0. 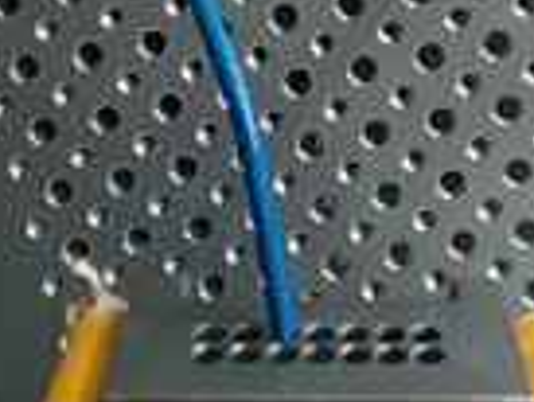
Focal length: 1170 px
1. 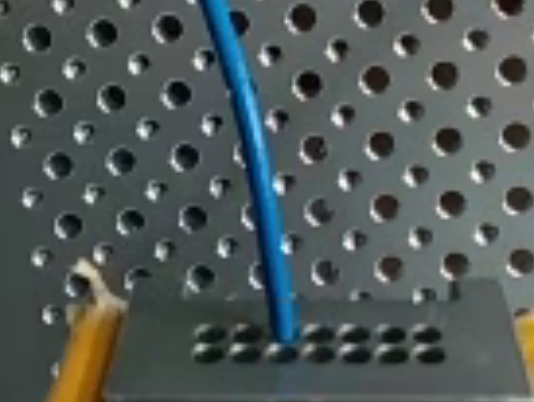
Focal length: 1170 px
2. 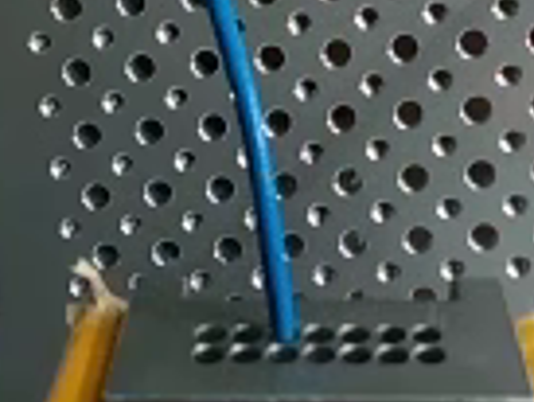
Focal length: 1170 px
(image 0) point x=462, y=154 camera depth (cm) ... 35.3
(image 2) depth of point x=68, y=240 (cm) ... 37.7
